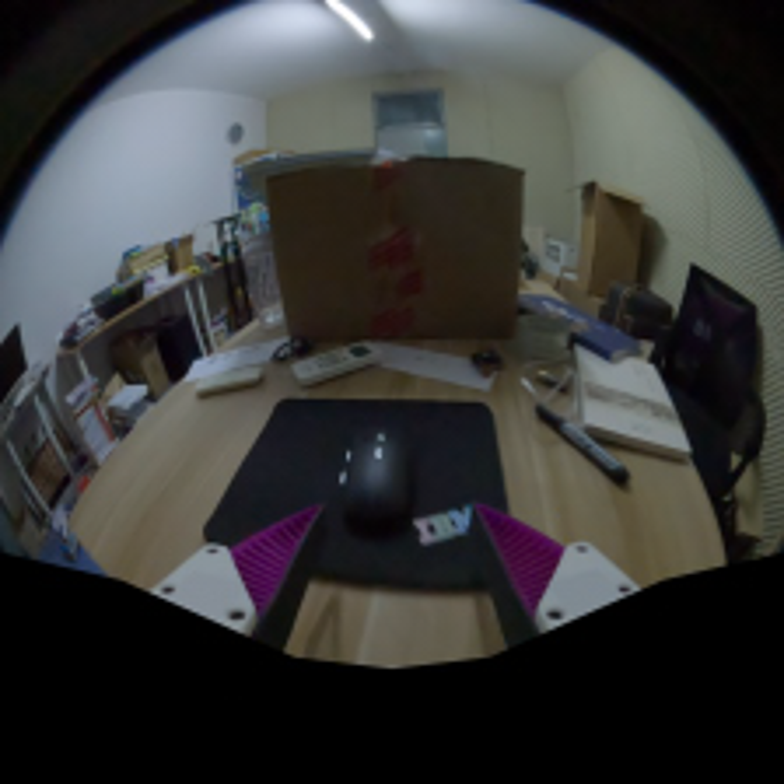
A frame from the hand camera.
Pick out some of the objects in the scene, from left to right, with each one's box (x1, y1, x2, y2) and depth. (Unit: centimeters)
1. cardboard box: [112, 329, 172, 399], 149.9 cm
2. cardboard box: [164, 234, 192, 273], 178.6 cm
3. white paper sheet: [186, 336, 287, 382], 50.5 cm
4. black mouse pad: [203, 399, 508, 592], 29.5 cm
5. cardboard box: [266, 158, 525, 340], 44.1 cm
6. white remote control: [290, 343, 382, 385], 45.6 cm
7. black computer mouse: [346, 427, 413, 536], 24.0 cm
8. white paper sheet: [374, 343, 494, 392], 44.3 cm
9. blue notebook: [518, 294, 640, 360], 44.3 cm
10. black remote control: [536, 402, 630, 483], 29.8 cm
11. cardboard box: [556, 273, 602, 318], 193.6 cm
12. white book: [574, 346, 690, 458], 32.1 cm
13. cardboard box: [578, 182, 644, 298], 130.1 cm

